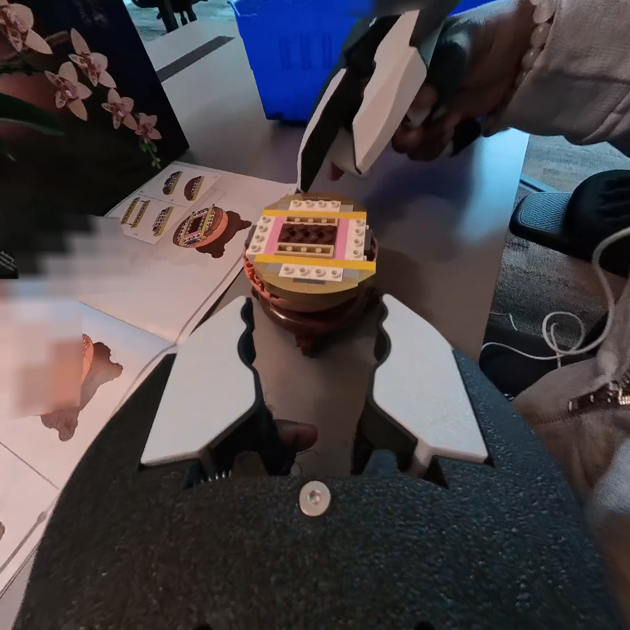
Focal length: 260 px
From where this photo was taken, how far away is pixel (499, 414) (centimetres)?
6.8 centimetres.
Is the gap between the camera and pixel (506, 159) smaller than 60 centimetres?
yes
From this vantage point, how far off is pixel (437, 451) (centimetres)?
About 6.1 centimetres.
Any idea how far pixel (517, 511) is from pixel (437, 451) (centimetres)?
It comes to 1.6 centimetres.
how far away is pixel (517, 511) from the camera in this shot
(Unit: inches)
Its depth is about 2.0 inches.
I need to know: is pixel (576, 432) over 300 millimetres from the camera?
no
